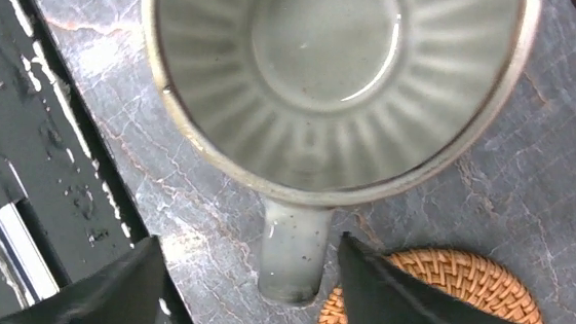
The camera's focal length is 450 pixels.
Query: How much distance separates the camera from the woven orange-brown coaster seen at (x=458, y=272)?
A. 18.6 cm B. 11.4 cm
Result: A
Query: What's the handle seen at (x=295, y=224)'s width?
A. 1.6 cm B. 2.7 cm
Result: A
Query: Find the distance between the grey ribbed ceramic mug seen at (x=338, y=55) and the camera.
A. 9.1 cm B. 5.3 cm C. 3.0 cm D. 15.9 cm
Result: D
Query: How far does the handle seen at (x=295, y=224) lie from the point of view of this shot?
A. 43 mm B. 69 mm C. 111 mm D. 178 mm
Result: C
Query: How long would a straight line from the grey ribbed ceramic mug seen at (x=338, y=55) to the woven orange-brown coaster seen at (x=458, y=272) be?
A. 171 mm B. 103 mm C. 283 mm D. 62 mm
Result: B
